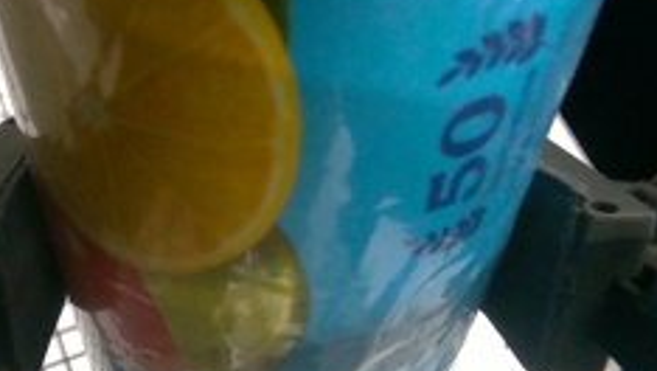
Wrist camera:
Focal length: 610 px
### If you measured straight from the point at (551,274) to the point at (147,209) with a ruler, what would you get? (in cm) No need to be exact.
It comes to 6cm.

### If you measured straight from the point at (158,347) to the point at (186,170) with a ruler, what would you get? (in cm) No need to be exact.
It comes to 3cm.

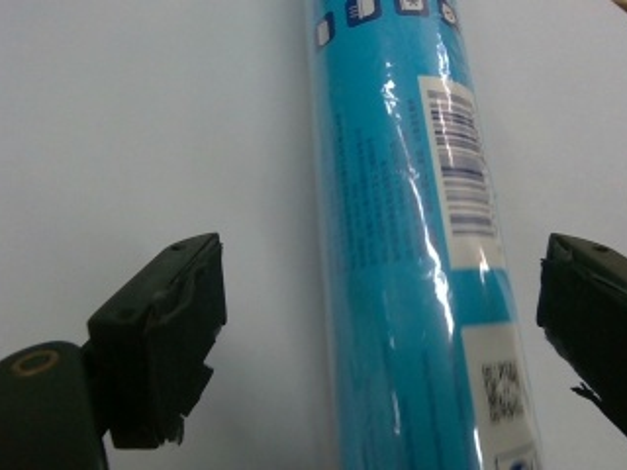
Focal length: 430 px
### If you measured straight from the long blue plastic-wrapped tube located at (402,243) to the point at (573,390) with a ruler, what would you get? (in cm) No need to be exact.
It comes to 11cm.

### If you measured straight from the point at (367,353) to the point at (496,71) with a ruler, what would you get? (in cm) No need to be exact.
It comes to 16cm.

